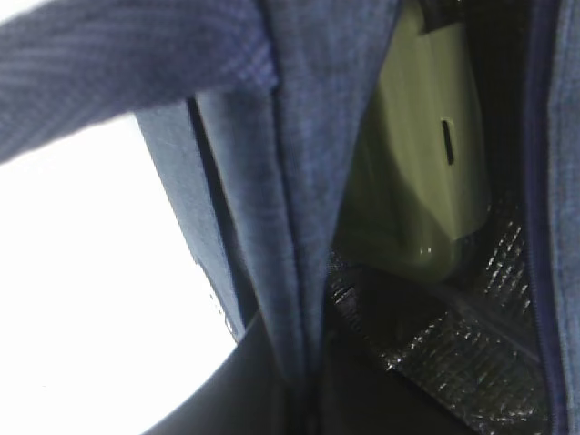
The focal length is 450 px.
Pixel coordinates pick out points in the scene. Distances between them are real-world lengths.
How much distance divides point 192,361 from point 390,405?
0.247m

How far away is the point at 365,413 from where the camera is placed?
0.220 ft

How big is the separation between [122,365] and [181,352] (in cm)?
3.5

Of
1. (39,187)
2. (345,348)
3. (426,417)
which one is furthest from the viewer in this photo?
(39,187)

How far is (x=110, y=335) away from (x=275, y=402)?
232 millimetres

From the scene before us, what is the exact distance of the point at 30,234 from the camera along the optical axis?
242 mm

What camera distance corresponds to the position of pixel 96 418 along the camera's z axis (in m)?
0.286

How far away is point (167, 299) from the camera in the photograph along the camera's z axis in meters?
0.276

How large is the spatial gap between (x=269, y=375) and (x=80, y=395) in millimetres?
249

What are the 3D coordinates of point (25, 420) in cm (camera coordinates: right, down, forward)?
(-15.7, 12.1, 27.3)

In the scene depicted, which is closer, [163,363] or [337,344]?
[337,344]

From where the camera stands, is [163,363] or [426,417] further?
[163,363]

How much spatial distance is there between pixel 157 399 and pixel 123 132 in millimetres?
172

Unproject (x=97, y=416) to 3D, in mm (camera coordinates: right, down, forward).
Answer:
(-120, 124, 286)

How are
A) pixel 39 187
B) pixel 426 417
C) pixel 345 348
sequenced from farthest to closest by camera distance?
pixel 39 187 → pixel 345 348 → pixel 426 417

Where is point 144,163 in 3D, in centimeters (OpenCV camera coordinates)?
(-8.0, -3.0, 24.7)

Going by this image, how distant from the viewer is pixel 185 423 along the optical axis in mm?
64

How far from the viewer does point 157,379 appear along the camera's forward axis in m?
0.291

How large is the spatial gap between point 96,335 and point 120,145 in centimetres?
11.5

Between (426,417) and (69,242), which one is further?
(69,242)

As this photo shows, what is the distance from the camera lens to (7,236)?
0.239 m

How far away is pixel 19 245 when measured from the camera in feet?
0.793

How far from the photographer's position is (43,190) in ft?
0.777
